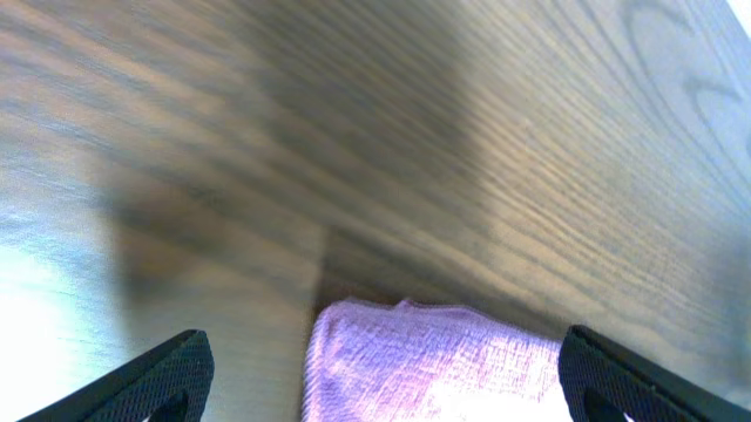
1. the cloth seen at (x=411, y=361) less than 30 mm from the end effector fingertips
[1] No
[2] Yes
[1] No
